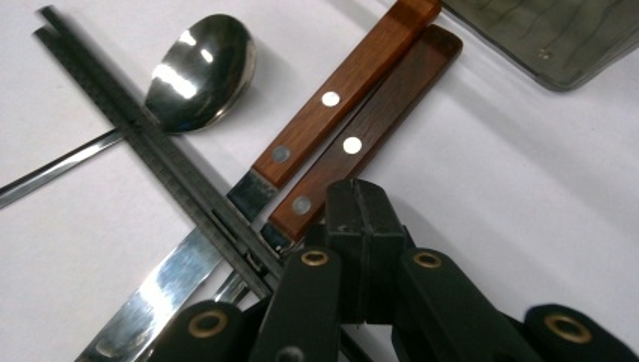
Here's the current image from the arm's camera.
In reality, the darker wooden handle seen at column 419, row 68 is 0.5 in wide.
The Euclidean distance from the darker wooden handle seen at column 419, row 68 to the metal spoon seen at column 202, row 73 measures 3.0 in.
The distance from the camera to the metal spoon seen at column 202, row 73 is 4.4 in.
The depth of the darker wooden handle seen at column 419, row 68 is 4.7 in.
